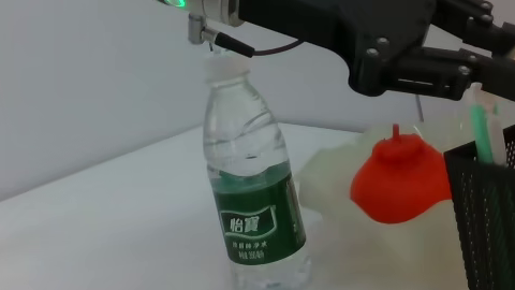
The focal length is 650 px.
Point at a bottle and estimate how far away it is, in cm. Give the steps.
Position in the image: (246, 151)
Endpoints: (212, 182), (288, 166)
Apparent size = √((288 - 212)² + (182 - 166)²) = 78 px
Actual size ≈ 5.6 cm
Distance from the camera = focal length × actual size / apparent size = 650 × 5.6 / 78 = 46.7 cm
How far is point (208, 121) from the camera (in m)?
0.46
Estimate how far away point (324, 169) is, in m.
0.56
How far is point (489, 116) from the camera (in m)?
0.36
